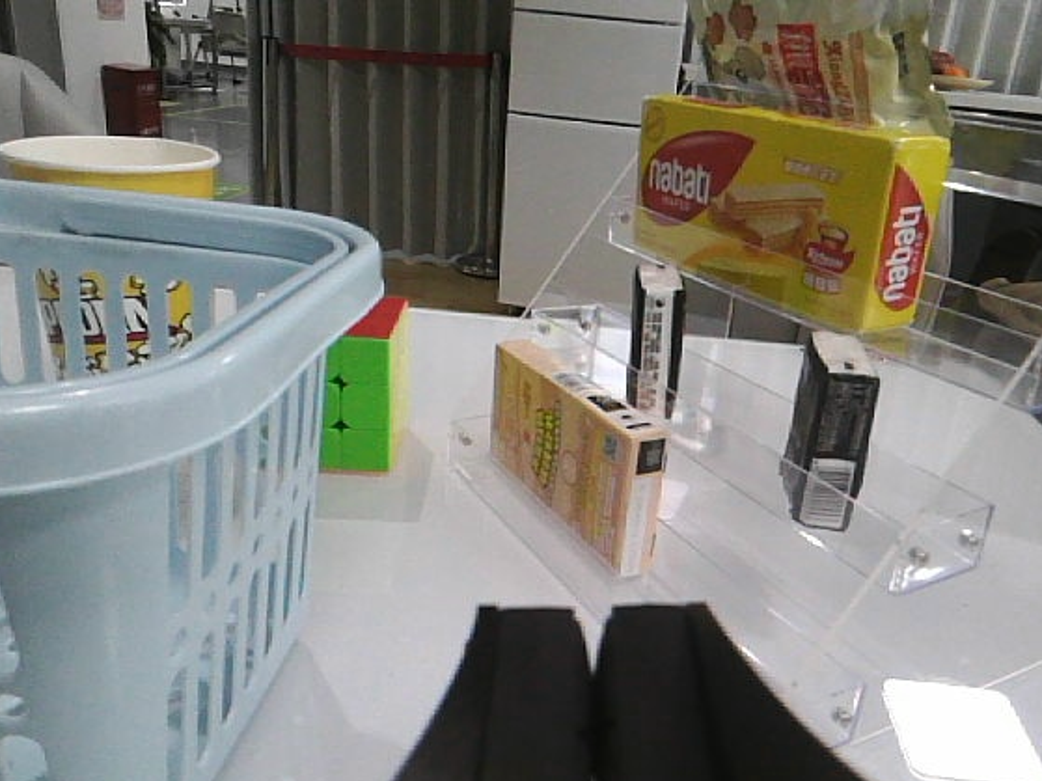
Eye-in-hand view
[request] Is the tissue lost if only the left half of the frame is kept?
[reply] Yes.
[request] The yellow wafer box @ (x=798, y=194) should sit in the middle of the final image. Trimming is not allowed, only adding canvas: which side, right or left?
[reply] Right.
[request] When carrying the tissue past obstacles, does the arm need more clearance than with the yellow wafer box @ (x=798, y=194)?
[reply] No.
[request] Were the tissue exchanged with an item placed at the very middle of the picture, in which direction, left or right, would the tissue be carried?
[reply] Left.
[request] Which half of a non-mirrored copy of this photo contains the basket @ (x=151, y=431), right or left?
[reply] Left.
